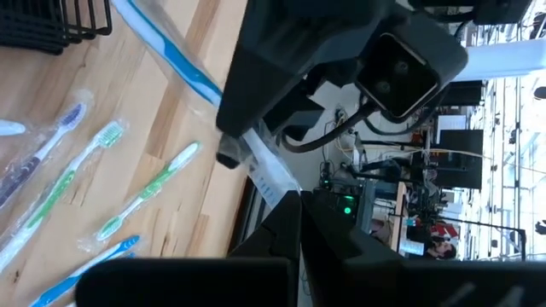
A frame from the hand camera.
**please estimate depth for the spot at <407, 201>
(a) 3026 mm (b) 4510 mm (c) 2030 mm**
a

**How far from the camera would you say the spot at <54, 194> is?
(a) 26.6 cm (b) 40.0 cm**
a

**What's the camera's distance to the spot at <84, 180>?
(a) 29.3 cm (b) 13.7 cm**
a

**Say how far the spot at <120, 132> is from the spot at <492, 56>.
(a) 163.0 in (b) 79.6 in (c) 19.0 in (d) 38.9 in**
a

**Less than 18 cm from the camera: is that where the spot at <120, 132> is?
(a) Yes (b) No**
b

